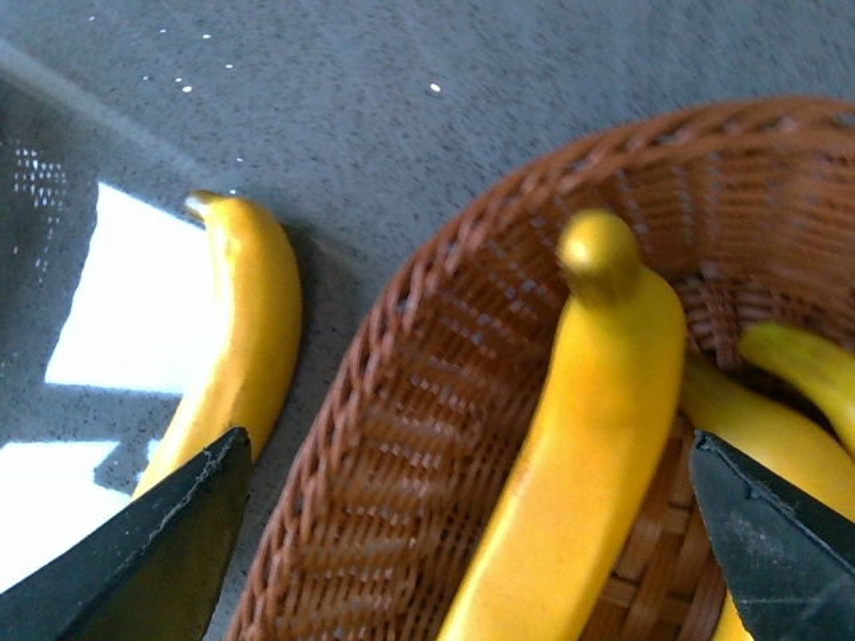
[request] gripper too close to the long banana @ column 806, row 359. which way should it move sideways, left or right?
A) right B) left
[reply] B
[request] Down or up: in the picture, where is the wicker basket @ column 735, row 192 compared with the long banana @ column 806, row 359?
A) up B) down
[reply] A
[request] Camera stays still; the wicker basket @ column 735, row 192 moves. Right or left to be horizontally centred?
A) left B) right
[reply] A
